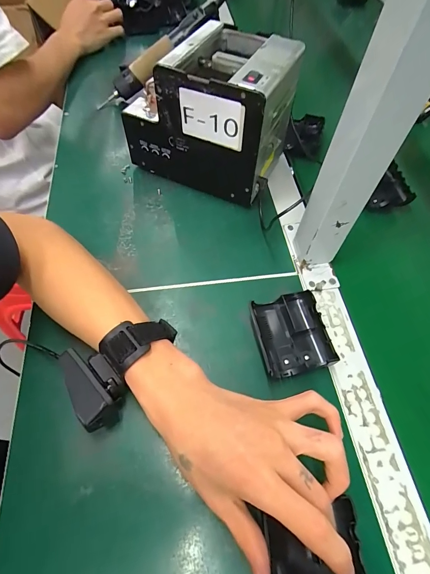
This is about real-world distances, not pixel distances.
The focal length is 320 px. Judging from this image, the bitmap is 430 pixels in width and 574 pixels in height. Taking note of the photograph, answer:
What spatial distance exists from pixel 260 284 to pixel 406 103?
21.0cm

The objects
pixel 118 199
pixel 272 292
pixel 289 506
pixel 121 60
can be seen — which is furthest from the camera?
pixel 121 60

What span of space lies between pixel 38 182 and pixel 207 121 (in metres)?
0.41

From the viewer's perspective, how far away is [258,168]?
15.19 inches

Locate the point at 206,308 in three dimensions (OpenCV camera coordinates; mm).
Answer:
(-10, 24, 357)

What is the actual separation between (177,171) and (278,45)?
0.593 ft

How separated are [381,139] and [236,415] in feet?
0.76

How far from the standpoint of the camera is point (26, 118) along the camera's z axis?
465mm

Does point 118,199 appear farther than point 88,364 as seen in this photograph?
Yes

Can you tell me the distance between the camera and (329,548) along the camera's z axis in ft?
0.63

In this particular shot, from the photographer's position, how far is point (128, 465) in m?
0.27

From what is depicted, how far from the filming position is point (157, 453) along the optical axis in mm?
280

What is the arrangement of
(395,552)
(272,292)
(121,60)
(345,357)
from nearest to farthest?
(395,552), (345,357), (272,292), (121,60)

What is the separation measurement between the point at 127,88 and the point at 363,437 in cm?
57.7

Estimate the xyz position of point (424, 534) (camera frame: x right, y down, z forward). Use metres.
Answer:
(0.166, 0.196, 0.257)

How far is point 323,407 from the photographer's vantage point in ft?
0.84

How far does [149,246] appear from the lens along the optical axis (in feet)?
1.30

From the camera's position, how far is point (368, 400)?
31.0cm

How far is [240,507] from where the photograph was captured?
231 mm

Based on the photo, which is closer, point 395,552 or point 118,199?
point 395,552

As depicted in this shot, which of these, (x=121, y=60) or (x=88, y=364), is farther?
(x=121, y=60)

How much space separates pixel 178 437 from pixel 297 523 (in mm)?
93

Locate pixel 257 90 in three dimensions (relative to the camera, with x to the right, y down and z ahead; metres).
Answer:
(0.040, -0.185, 0.305)
